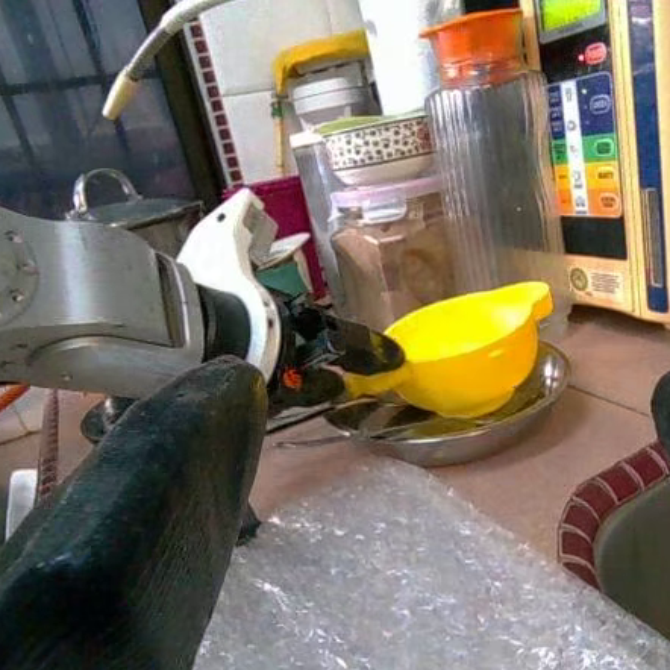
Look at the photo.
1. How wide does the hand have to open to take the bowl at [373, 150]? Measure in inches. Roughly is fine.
2 in
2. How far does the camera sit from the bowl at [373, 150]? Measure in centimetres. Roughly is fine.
48 cm
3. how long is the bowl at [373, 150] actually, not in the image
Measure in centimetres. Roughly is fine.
9 cm
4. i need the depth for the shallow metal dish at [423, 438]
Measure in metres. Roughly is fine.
0.34 m
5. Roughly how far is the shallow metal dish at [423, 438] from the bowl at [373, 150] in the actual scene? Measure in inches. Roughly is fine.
10 in
